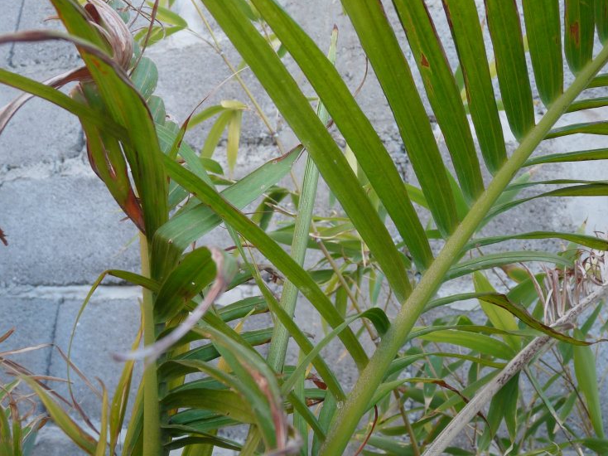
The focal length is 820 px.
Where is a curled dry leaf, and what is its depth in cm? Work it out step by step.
Position in the image: (190, 318)
Endpoints: (139, 360), (226, 268)
Apparent size = √((226 − 139)² + (360 − 268)²) = 127 px
True size ≈ 10.0 cm
Distance = focal length × true size ÷ apparent size = 820 × 10.0 ÷ 127 = 64.6 cm
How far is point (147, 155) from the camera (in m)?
0.913
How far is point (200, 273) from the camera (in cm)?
94.2
